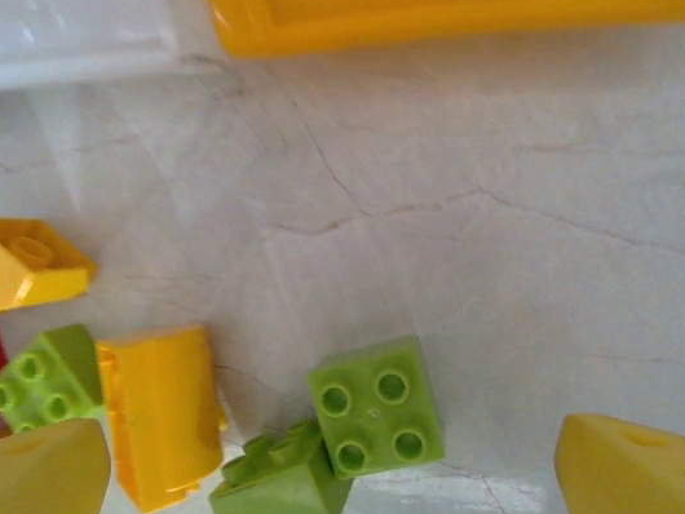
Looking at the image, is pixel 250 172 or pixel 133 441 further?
pixel 250 172

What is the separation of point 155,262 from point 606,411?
14.9 cm

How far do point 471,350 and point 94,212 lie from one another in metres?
0.136

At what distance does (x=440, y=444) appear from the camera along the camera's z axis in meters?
0.137

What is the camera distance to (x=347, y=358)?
0.148m

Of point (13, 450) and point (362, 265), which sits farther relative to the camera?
point (362, 265)

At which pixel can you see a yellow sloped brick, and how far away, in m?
[8,267], 0.148 m

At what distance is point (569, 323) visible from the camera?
0.488 feet

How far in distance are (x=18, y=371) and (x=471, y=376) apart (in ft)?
0.469

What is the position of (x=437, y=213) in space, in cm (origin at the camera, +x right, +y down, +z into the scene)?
(2.9, -1.3, 15.5)

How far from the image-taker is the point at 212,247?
16.9 centimetres

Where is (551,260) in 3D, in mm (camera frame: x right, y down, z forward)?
(60, 1, 149)

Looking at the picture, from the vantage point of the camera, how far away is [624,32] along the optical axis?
0.143 metres

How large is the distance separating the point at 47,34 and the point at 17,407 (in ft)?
0.385

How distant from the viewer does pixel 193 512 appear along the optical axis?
174mm

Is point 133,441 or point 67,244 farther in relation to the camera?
point 67,244

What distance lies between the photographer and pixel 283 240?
0.539ft

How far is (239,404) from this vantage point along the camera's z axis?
0.555 feet
